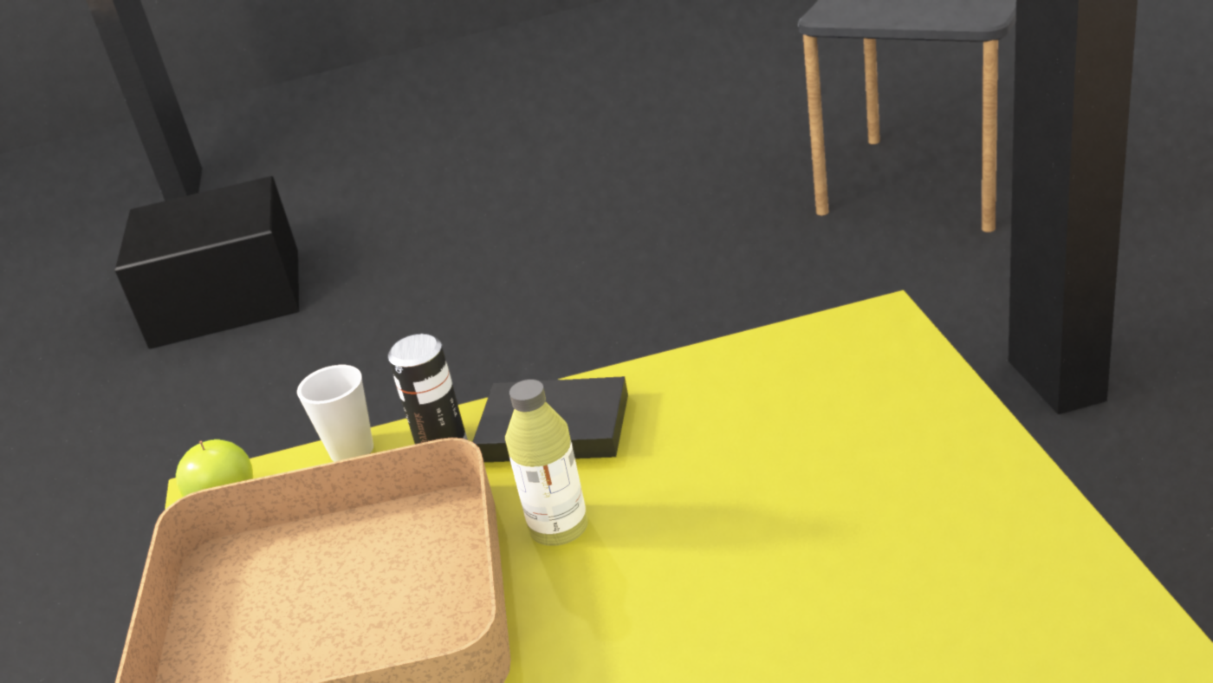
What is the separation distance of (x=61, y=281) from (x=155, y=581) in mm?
2356

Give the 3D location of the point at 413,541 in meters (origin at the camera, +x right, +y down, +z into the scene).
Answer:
(-0.183, 0.189, 1.179)

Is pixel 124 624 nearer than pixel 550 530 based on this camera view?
No

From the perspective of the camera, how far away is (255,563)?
3.899 feet

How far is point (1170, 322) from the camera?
91.62 inches

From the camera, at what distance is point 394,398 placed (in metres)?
2.527

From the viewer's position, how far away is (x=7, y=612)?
2162 mm

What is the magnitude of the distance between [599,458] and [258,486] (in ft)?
1.091

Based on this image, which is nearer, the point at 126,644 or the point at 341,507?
the point at 126,644

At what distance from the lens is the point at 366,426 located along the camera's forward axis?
50.99 inches

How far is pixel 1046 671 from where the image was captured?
943mm

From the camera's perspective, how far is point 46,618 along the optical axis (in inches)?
83.94

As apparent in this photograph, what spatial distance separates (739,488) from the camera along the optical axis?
1174 mm

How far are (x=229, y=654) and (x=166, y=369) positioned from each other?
1807 mm

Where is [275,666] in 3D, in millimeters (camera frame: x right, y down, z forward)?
(-285, 280, 1071)

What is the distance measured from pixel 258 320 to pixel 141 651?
6.174 ft

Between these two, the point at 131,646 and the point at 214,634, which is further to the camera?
the point at 214,634

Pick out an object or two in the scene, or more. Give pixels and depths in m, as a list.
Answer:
- can (426, 389): 1.217 m
